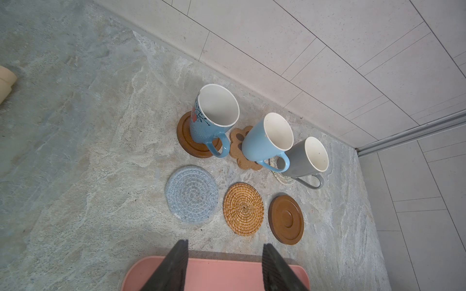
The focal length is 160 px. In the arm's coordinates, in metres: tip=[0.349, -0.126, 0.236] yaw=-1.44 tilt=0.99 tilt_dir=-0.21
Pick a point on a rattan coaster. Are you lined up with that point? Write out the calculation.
Rattan coaster: at (243, 204)
Spot straight below the gripper: (160, 241)
Gap right in the picture ≈ 0.166 m
Gap up in the picture ≈ 0.068 m
Picture right, in the arm's axes = (cos(yaw), sin(yaw)) = (cos(-1.44), sin(-1.44)) = (0.130, -0.991)
Picture up, in the arm's axes = (-sin(yaw), cos(yaw)) = (0.991, 0.130)
Move = gap right × picture right + gap up × picture up = 0.166 × (0.130, -0.991) + 0.068 × (0.991, 0.130) = (0.089, -0.156) m
Goal = tip + move = (0.349, -0.126) + (0.089, -0.156) = (0.438, -0.282) m
Distance to move = √(0.089² + (-0.156)²) = 0.180 m
Lined up (within 0.02 m)? 0.180 ≥ 0.02, so no
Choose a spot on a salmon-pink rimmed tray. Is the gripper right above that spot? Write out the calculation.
Salmon-pink rimmed tray: at (212, 275)
Spot straight below the gripper: (160, 241)
Gap right in the picture ≈ 0.098 m
Gap up in the picture ≈ -0.053 m
Picture right, in the arm's axes = (cos(yaw), sin(yaw)) = (cos(-1.44), sin(-1.44)) = (0.130, -0.991)
Picture up, in the arm's axes = (-sin(yaw), cos(yaw)) = (0.991, 0.130)
Move = gap right × picture right + gap up × picture up = 0.098 × (0.130, -0.991) + (-0.053) × (0.991, 0.130) = (-0.040, -0.104) m
Goal = tip + move = (0.349, -0.126) + (-0.040, -0.104) = (0.309, -0.230) m
Distance to move = √((-0.040)² + (-0.104)²) = 0.111 m
Lined up (within 0.02 m)? 0.111 ≥ 0.02, so no
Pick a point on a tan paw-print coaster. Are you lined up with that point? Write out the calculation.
Tan paw-print coaster: at (238, 133)
Spot straight below the gripper: (160, 241)
Gap right in the picture ≈ 0.156 m
Gap up in the picture ≈ 0.236 m
Picture right, in the arm's axes = (cos(yaw), sin(yaw)) = (cos(-1.44), sin(-1.44)) = (0.130, -0.991)
Picture up, in the arm's axes = (-sin(yaw), cos(yaw)) = (0.991, 0.130)
Move = gap right × picture right + gap up × picture up = 0.156 × (0.130, -0.991) + 0.236 × (0.991, 0.130) = (0.254, -0.124) m
Goal = tip + move = (0.349, -0.126) + (0.254, -0.124) = (0.603, -0.250) m
Distance to move = √(0.254² + (-0.124)²) = 0.283 m
Lined up (within 0.02 m)? 0.283 ≥ 0.02, so no
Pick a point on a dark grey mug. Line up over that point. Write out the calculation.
Dark grey mug: at (311, 167)
Spot straight below the gripper: (160, 241)
Gap right in the picture ≈ 0.284 m
Gap up in the picture ≈ 0.137 m
Picture right, in the arm's axes = (cos(yaw), sin(yaw)) = (cos(-1.44), sin(-1.44)) = (0.130, -0.991)
Picture up, in the arm's axes = (-sin(yaw), cos(yaw)) = (0.991, 0.130)
Move = gap right × picture right + gap up × picture up = 0.284 × (0.130, -0.991) + 0.137 × (0.991, 0.130) = (0.173, -0.264) m
Goal = tip + move = (0.349, -0.126) + (0.173, -0.264) = (0.522, -0.390) m
Distance to move = √(0.173² + (-0.264)²) = 0.316 m
Lined up already (within 0.02 m)? 0.316 ≥ 0.02, so no
